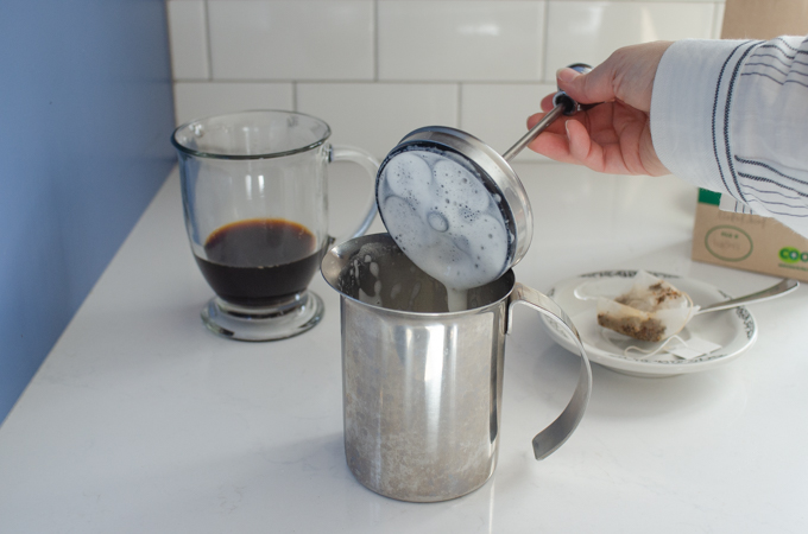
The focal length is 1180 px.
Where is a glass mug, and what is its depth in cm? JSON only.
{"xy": [262, 217], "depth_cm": 81.3}
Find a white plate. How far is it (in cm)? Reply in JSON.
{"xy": [658, 363], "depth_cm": 74.4}
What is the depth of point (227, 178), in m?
0.795
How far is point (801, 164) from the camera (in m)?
0.675
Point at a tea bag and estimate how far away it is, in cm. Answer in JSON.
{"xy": [646, 310], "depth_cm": 80.3}
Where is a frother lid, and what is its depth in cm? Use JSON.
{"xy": [455, 203], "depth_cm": 64.1}
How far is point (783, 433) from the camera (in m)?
0.725
